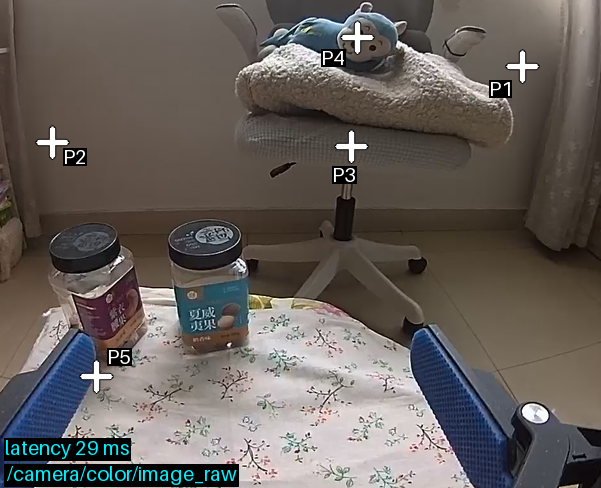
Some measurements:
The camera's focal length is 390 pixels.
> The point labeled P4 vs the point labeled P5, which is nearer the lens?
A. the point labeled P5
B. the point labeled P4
A.
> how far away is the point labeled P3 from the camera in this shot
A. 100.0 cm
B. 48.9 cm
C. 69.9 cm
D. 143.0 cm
C.
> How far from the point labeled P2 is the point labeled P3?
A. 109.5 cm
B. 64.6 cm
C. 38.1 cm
A.
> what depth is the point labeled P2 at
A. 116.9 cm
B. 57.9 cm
A.
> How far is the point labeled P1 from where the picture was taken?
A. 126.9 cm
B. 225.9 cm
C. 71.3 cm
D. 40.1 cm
A.
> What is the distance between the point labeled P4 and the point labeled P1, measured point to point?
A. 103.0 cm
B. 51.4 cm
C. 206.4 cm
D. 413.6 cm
A.
